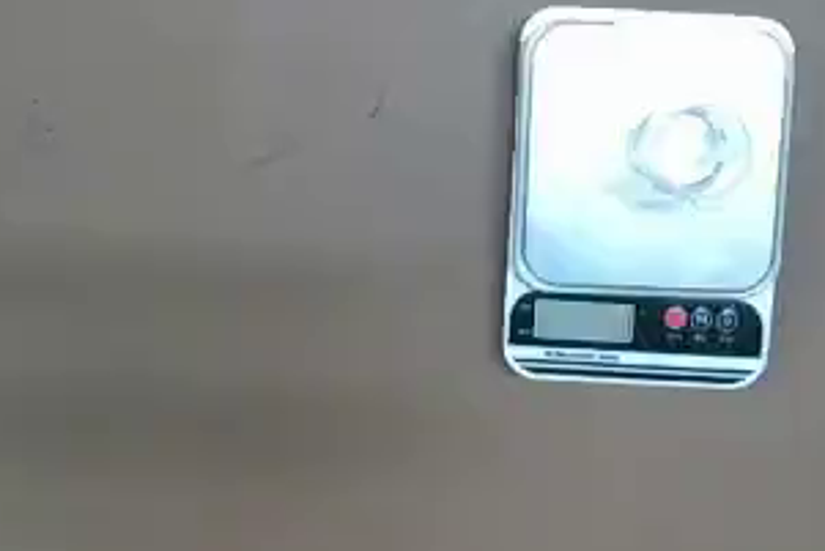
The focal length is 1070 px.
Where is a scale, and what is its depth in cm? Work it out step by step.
Position in the image: (650, 113)
Edge pixels: (638, 381), (658, 11)
Size in the image = √((658 − 638)² + (381 − 11)²) = 371 px
Physical size ≈ 20.1 cm
Distance from the camera = focal length × physical size ÷ size in the image = 1070 × 20.1 ÷ 371 = 58.0 cm
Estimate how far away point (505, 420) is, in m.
0.613
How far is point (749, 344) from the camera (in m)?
0.586
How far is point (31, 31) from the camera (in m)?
0.592
